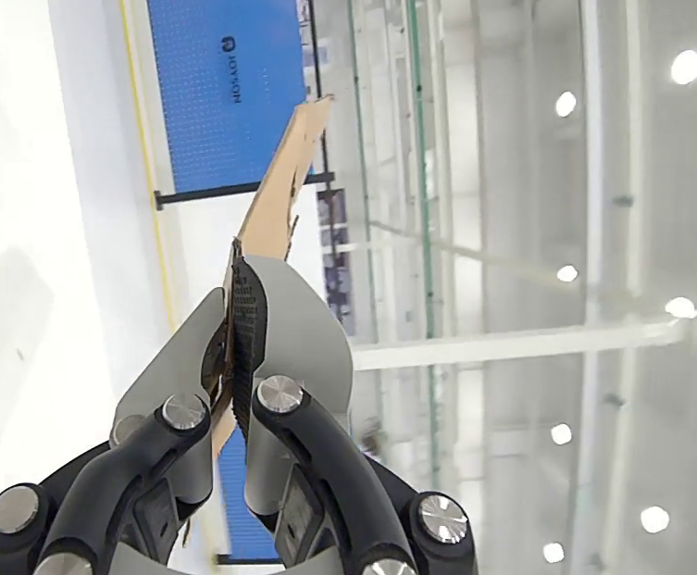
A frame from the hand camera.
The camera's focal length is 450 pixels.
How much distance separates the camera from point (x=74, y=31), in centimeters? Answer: Approximately 172.4 cm.
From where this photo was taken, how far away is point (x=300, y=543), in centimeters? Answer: Approximately 8.4 cm.
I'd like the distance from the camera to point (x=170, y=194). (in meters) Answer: Roughly 2.787 m from the viewpoint.
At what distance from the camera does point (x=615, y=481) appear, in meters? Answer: Its depth is about 4.512 m.
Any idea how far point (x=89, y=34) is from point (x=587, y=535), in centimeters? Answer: Best guess: 562.8 cm.
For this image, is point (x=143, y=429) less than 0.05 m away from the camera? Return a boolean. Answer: false
